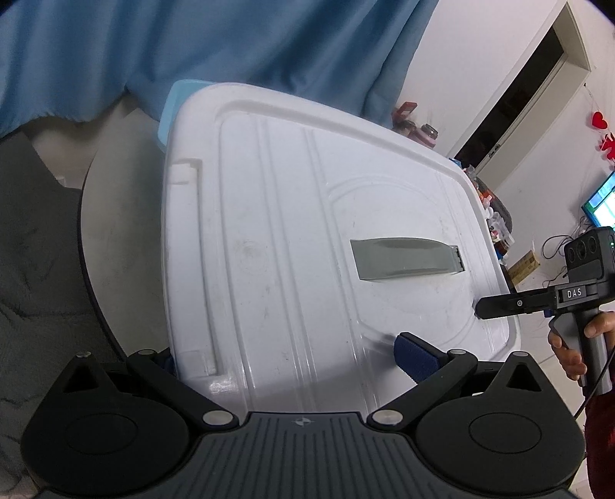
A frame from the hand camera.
| depth of the grey recessed handle at column 404, row 260 | 17.4 cm |
| farther from viewpoint the spot at column 384, row 461 vs the blue curtain at column 230, row 50 | the blue curtain at column 230, row 50 |
| camera range to the spot at column 222, row 190 | 13.5 cm |
